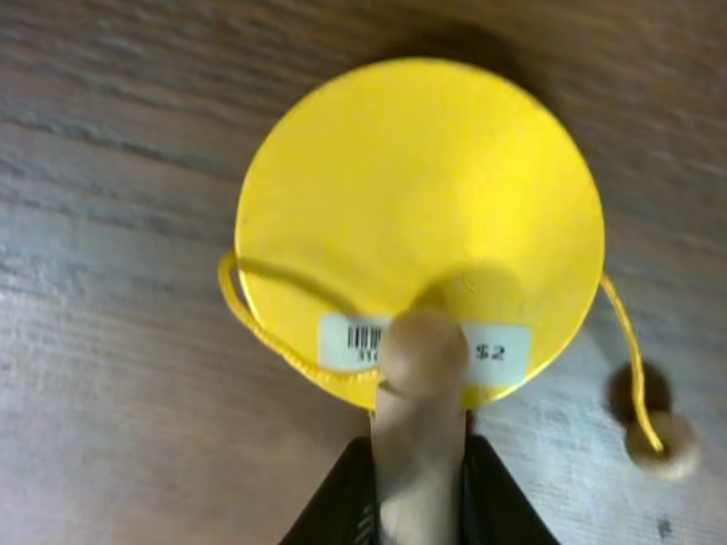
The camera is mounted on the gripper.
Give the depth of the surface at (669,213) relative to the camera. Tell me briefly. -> The estimated depth of the surface at (669,213) from the camera is 7.8 cm.
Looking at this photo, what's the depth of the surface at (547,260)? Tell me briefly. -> The z-distance from the camera to the surface at (547,260) is 7.3 cm.
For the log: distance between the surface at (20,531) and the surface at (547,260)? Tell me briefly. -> The Euclidean distance from the surface at (20,531) to the surface at (547,260) measures 12.0 cm.
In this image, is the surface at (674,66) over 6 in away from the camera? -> no
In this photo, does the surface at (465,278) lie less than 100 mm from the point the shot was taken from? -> yes
